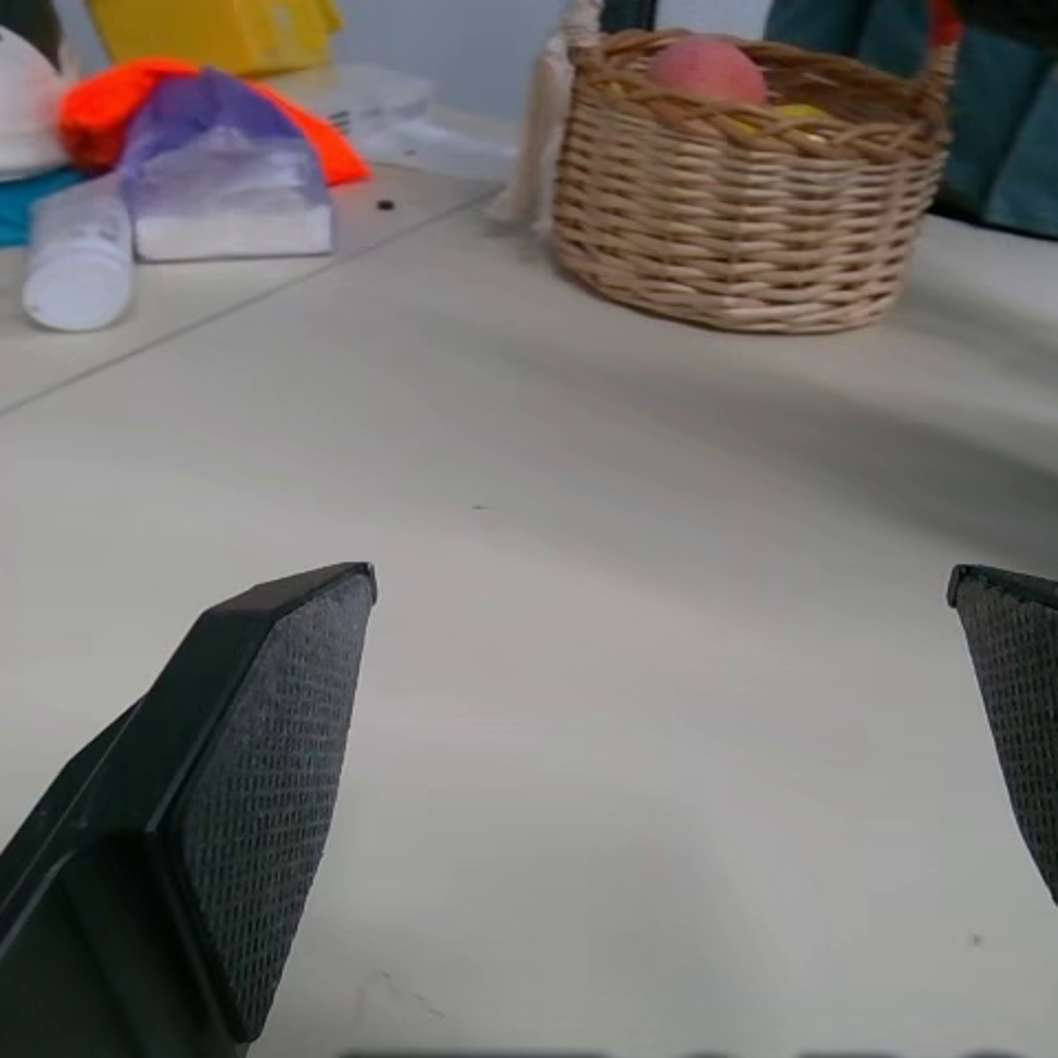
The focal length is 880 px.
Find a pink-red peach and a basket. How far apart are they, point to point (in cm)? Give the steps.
Pink-red peach: pixel (710, 67), depth ≈ 43.5 cm
Basket: pixel (702, 210), depth ≈ 38.4 cm
Difference in the image plane ≈ 9.2 cm
Depth difference = 43.5 - 38.4 = 5.1 cm
Distance = √(difference in the image plane² + depth difference²) = √(9.2² + 5.1²) = 10.5 cm
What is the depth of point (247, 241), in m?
0.415
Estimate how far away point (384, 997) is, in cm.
14.9
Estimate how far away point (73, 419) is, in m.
0.287
